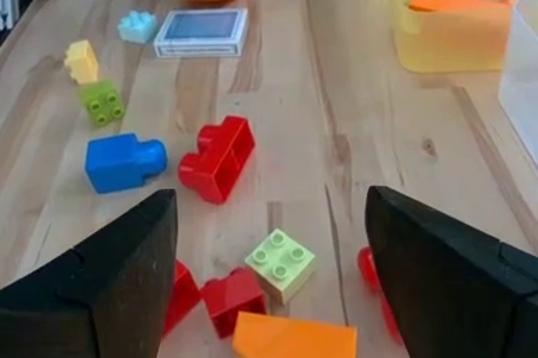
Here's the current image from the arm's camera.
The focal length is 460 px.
### If the camera faces along -z, as in OpenGL, which would have the larger z coordinate, the blocks or the card deck?
The blocks

### Does a band rising from the image's bottom edge touch the card deck before it touches the blocks?
No

